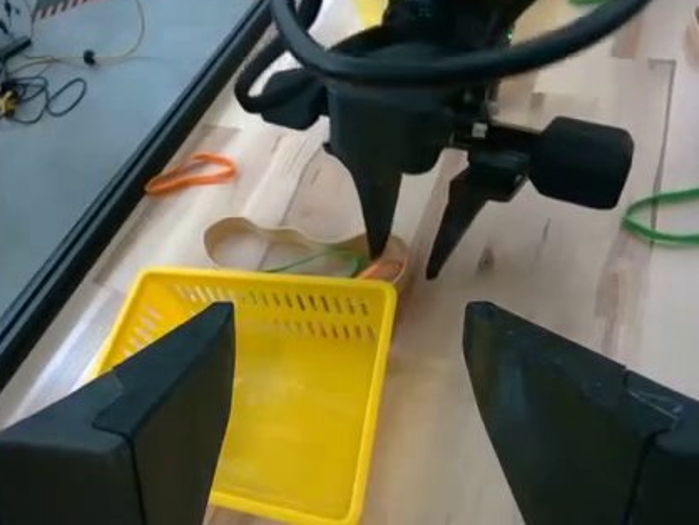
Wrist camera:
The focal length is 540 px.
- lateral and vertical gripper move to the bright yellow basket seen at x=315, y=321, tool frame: 0.004 m left, 0.097 m down
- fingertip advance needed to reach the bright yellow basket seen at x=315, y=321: 0.172 m
